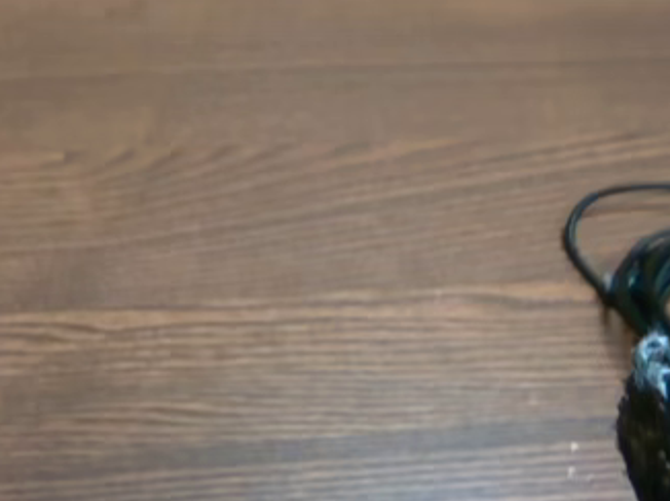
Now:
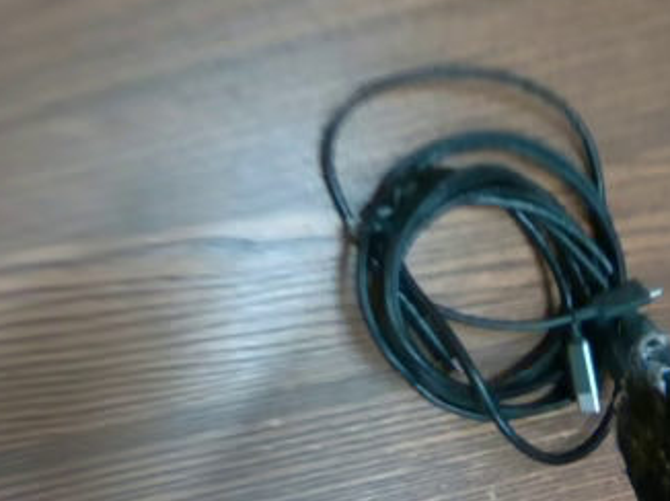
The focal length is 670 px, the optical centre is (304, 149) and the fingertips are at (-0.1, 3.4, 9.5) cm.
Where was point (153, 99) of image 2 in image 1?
[421, 206]
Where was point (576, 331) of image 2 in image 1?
out of view
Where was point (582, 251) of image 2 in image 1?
out of view
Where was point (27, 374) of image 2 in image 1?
[334, 379]
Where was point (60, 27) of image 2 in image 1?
[350, 166]
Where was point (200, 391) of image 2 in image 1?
[491, 409]
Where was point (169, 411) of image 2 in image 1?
[464, 423]
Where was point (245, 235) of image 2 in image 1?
[513, 294]
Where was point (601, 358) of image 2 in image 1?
out of view
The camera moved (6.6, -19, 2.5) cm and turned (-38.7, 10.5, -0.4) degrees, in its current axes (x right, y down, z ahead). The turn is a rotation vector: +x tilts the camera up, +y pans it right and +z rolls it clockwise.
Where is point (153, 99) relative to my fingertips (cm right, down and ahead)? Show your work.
Match in image 1: (421, 206)
Lens distortion: small
Corrected for the turn = (421, 206) rotated by (38.7, -10.5, 0.4) degrees = (304, -298)
Shift in y = -298 − 99 = -397 px
Pixels from centre = -298 − 149 = -447 px
Depth = (focal length × move down − pixels from centre × move ahead) ÷ shift = (670 × (-19) − (-447) × 2.5) ÷ (-397) = (-12730 − (-1117.5)) ÷ (-397) = -11612.5 ÷ (-397) = 29.3 cm
Right of the camera = (x − centre x) × depth ÷ focal length = (153 − 304) × 29.3 ÷ 670 = -6.6 cm
Down from the camera = (y − centre y) × depth ÷ focal length = (99 − 149) × 29.3 ÷ 670 = -2.2 cm
From the fingertips = (right, down, depth) − fingertips = (-6.6, -2.2, 29.3) − (-0.1, 3.4, 9.5) = (-6.5, -5.6, 19.8) cm
Between the fingers? no
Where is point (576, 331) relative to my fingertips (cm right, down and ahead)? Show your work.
Match in image 1: out of view, so can't triangulate
Depth by eye ≈ 28.8 cm
Right of the camera = (x − centre x) × depth ÷ focal length = (576 − 304) × 28.8 ÷ 670 = 11.7 cm
Down from the camera = (y − centre y) × depth ÷ focal length = (331 − 149) × 28.8 ÷ 670 = 7.8 cm
From the fingertips = (right, down, depth) − fingertips = (11.7, 7.8, 28.8) − (-0.1, 3.4, 9.5) = (11.8, 4.4, 19.3) cm
Between the fingers? no
